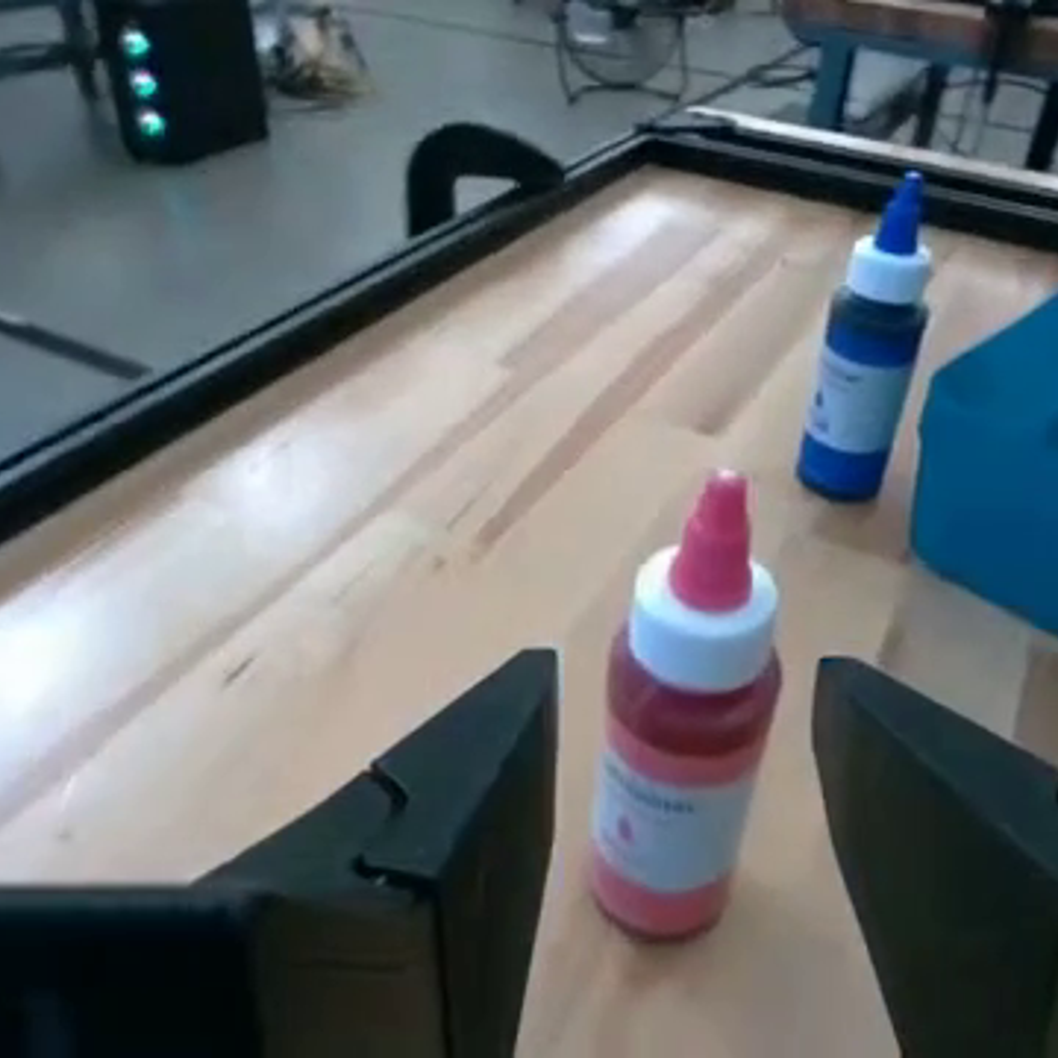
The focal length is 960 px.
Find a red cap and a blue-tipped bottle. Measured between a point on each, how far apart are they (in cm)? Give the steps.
Red cap: pixel (712, 577), depth ≈ 16.7 cm
Blue-tipped bottle: pixel (877, 321), depth ≈ 32.7 cm
Offset in the image plane ≈ 10.9 cm
Depth offset = 32.7 - 16.7 = 16.0 cm
Total distance = √(offset in the image plane² + depth offset²) = √(10.9² + 16.0²) = 19.4 cm
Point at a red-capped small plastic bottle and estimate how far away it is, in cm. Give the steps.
Location: (692, 686)
Opposite edges: (609, 684), (768, 724)
Size in the image = √((768 - 609)² + (724 - 684)²) = 164 px
True size ≈ 3.2 cm
Depth = focal length × true size / size in the image = 960 × 3.2 / 164 = 18.7 cm
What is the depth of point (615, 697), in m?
0.19
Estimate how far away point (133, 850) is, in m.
0.23
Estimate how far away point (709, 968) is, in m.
0.22
